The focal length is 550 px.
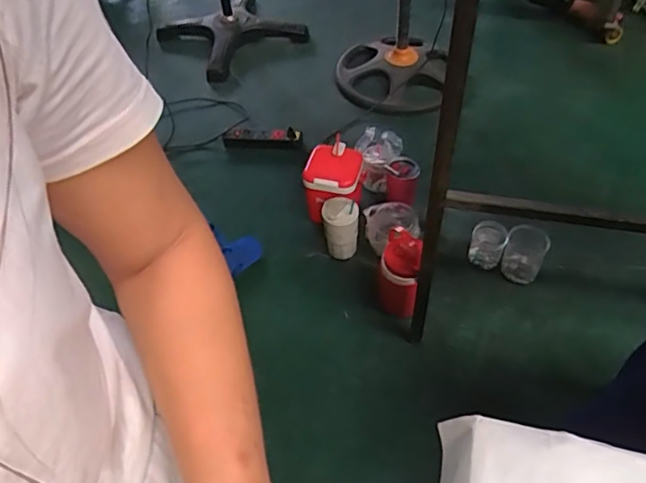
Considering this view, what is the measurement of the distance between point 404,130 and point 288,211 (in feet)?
1.502

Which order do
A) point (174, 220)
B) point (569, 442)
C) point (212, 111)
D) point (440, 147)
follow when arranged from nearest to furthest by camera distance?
point (174, 220) → point (569, 442) → point (440, 147) → point (212, 111)

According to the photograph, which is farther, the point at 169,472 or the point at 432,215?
the point at 432,215

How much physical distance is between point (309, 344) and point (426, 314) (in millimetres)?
306

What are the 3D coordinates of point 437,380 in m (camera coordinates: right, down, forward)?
(0.256, 0.312, 1.237)

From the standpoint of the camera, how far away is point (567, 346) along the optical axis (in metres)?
1.271

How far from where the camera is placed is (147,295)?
34.9 cm

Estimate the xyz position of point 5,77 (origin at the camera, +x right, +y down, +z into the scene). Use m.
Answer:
(-0.111, -0.058, 0.196)

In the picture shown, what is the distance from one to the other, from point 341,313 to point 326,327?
53 mm

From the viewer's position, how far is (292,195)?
1.728m

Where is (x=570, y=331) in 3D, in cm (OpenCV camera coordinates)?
(59.2, 21.5, 130.7)

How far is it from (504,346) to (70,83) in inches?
48.99

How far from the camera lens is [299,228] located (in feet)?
5.470

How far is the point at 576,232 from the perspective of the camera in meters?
1.424

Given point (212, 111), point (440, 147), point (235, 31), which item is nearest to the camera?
point (440, 147)

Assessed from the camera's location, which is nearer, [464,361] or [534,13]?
[464,361]

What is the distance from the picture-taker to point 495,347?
1.313 meters

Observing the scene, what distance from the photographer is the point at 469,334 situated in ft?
4.412

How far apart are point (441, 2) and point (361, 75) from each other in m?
0.535

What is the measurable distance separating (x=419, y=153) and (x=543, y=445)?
1.318m

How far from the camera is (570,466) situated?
0.421m

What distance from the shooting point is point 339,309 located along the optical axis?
1444mm

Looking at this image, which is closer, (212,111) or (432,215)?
(432,215)
